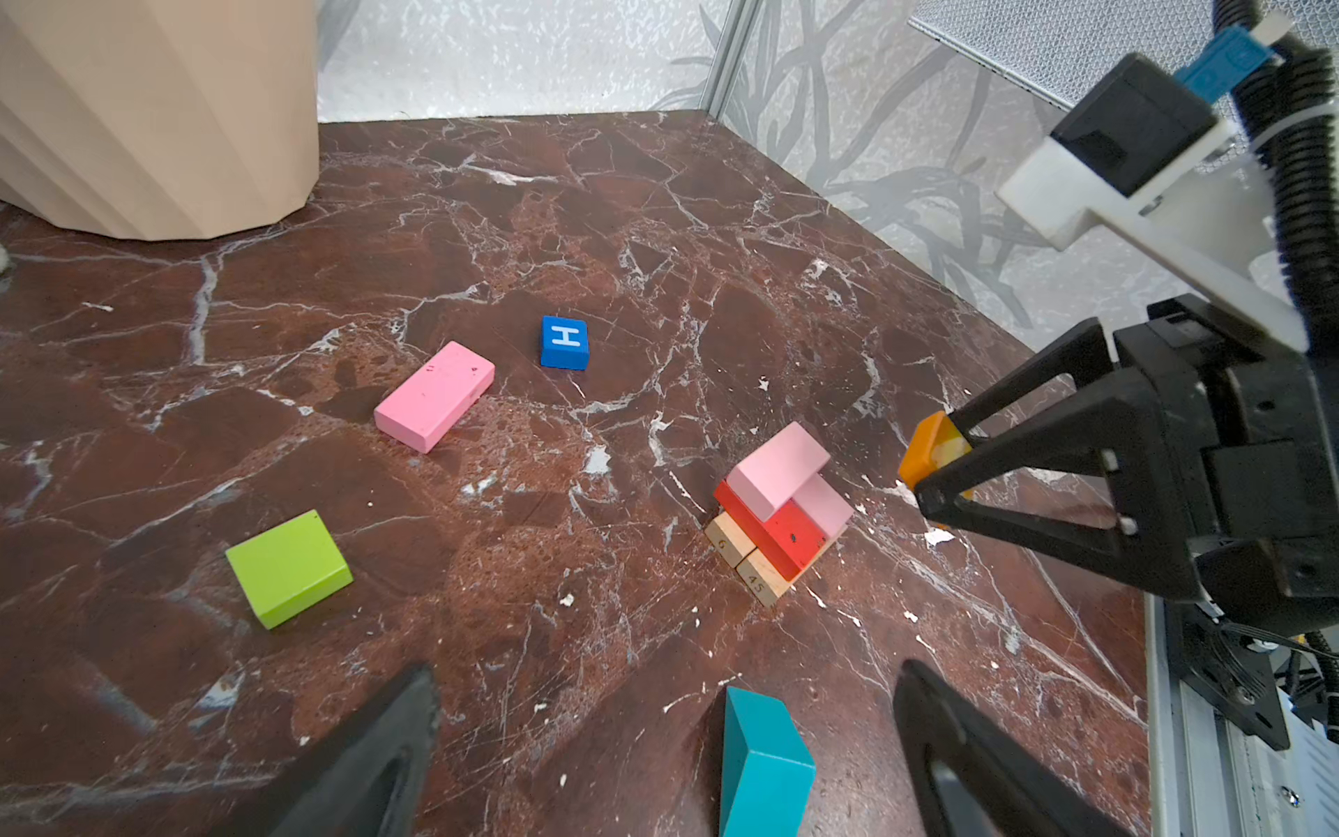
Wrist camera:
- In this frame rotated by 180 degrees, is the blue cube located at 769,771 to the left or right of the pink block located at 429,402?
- left
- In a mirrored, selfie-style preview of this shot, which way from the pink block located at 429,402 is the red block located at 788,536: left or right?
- left
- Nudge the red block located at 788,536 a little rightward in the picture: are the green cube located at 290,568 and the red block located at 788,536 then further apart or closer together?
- further apart
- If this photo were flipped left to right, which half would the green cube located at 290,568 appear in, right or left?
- right
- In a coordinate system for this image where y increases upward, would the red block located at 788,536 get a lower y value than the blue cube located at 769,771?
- no
